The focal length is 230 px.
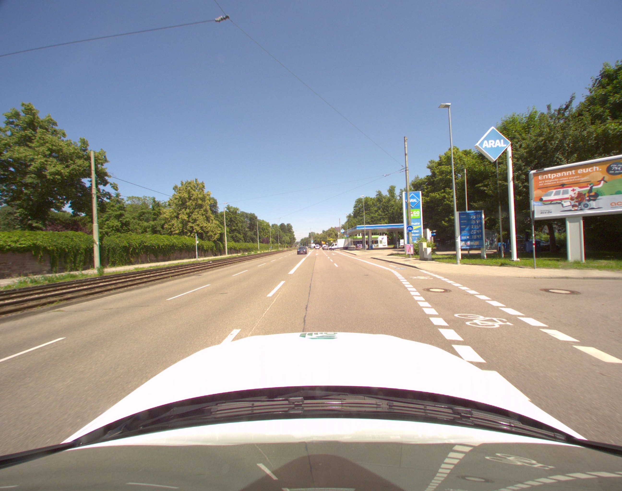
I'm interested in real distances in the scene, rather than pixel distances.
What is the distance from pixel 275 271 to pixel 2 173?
2700 centimetres

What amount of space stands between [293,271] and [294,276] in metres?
2.08

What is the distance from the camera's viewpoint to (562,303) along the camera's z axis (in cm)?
566

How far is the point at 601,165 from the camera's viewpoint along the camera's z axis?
39.1 ft

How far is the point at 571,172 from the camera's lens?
41.3 ft

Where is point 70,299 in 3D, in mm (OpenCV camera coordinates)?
(-7772, 1742, 7382)

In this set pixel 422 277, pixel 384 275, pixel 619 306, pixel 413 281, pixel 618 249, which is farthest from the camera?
pixel 618 249

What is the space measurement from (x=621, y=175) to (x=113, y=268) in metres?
34.8

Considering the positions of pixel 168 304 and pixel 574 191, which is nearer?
pixel 168 304

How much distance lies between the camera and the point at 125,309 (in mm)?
5926

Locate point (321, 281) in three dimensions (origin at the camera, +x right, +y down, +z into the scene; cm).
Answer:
(24, 154, 981)

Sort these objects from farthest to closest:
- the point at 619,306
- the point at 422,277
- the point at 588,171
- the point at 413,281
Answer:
the point at 588,171
the point at 422,277
the point at 413,281
the point at 619,306

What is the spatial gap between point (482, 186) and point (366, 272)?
1580cm

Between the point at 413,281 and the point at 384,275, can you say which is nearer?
the point at 413,281

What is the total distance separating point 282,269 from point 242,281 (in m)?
5.40

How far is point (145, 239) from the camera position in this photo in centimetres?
2722

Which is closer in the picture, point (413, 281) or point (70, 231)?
point (413, 281)

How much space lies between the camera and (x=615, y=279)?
8748 millimetres

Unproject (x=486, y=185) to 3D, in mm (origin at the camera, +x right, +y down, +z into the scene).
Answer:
(13663, -4627, 18557)

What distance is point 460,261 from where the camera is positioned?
14.9 meters

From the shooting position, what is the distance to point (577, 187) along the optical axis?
12.5 m

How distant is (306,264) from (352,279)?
950 centimetres

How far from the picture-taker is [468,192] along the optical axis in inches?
721
